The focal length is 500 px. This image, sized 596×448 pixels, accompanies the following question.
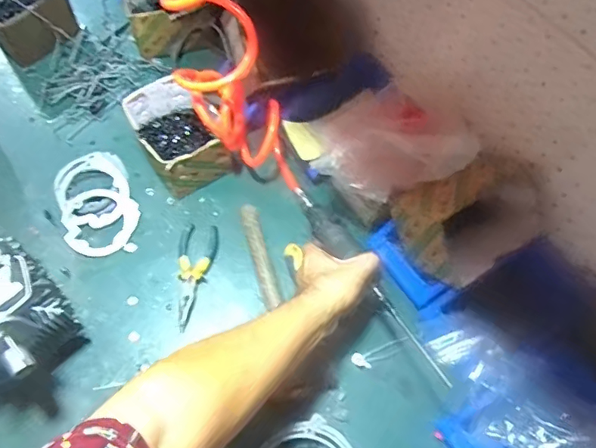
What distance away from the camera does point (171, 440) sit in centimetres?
34.8

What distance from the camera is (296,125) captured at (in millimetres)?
795

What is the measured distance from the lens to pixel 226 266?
73.6 cm

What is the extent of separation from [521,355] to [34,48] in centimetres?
89.1

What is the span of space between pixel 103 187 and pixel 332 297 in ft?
1.394

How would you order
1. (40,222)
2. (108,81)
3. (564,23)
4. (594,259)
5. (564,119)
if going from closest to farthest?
1. (564,23)
2. (564,119)
3. (594,259)
4. (40,222)
5. (108,81)

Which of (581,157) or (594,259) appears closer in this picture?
(581,157)

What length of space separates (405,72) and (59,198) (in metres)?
0.557

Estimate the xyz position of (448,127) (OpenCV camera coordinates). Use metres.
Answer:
(0.207, -0.134, 0.727)

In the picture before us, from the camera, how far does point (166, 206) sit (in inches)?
30.28

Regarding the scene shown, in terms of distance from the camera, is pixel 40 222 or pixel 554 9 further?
pixel 40 222

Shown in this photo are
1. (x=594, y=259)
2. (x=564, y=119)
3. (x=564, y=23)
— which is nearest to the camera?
(x=564, y=23)

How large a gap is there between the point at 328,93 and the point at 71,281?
490mm

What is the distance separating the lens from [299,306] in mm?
521

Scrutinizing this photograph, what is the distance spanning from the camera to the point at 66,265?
2.326ft

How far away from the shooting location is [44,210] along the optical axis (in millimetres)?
741

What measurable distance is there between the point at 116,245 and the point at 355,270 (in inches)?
14.46

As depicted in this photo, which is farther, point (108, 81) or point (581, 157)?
point (108, 81)

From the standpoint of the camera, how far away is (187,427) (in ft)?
1.182

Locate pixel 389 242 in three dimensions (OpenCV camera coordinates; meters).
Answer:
(0.126, 0.026, 0.720)

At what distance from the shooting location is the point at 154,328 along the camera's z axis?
691mm

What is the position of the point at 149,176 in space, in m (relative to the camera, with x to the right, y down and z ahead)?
(-0.241, -0.076, 0.799)

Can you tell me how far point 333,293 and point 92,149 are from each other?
505 millimetres
